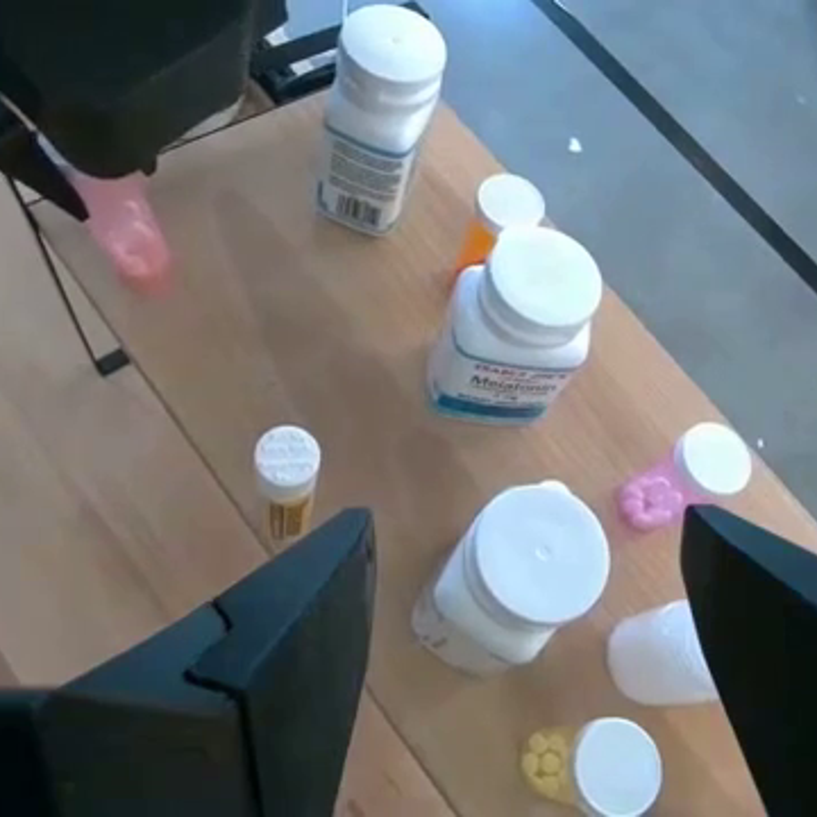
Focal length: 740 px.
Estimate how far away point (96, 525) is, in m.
0.395
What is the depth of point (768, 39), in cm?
214.5
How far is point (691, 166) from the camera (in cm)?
185.8
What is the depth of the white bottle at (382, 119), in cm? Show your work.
Physical size ≈ 3.7 cm
Edges: (326, 107), (424, 128)
Size in the image = √((424 − 326)² + (128 − 107)²) = 100 px
Depth = focal length × physical size / size in the image = 740 × 3.7 / 100 = 27.4 cm
